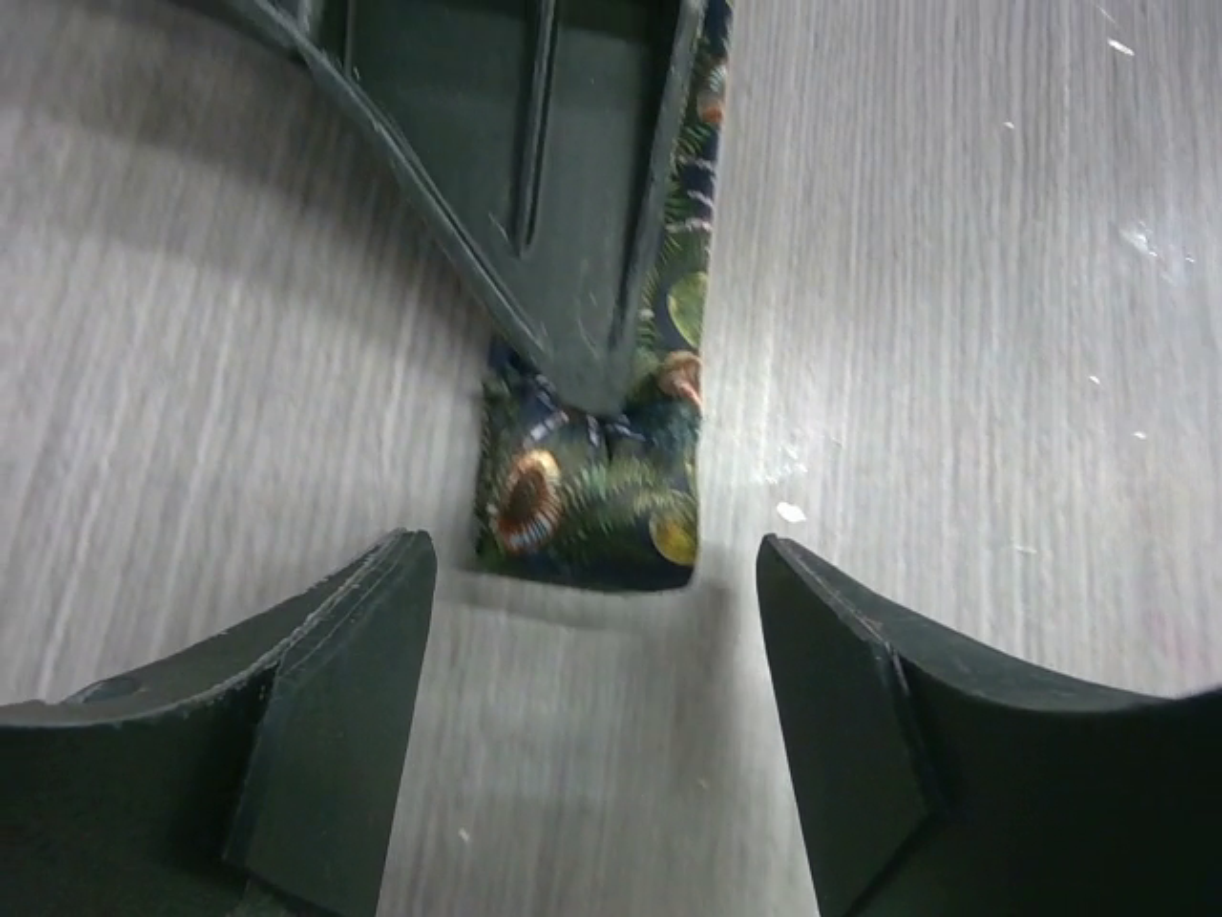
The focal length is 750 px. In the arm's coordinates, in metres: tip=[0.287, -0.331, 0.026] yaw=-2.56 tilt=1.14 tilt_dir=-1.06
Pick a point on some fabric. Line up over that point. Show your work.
Fabric: at (587, 505)
Spot straight below the gripper: (595, 555)
Offset right in the image ≈ -0.001 m
Offset up in the image ≈ 0.011 m
Image right, in the arm's axes = (cos(yaw), sin(yaw)) = (cos(-2.56), sin(-2.56)) = (-0.836, -0.549)
Image up, in the arm's axes = (-sin(yaw), cos(yaw)) = (0.549, -0.836)
Move = offset right · image right + offset up · image up = -0.001 · (-0.836, -0.549) + 0.011 · (0.549, -0.836) = (0.007, -0.009) m
Target = tip + move = (0.287, -0.331) + (0.007, -0.009) = (0.294, -0.340) m
Length of the move = √(0.007² + (-0.009)²) = 0.011 m
Lined up already (within 0.02 m)? 0.011 < 0.02, so yes
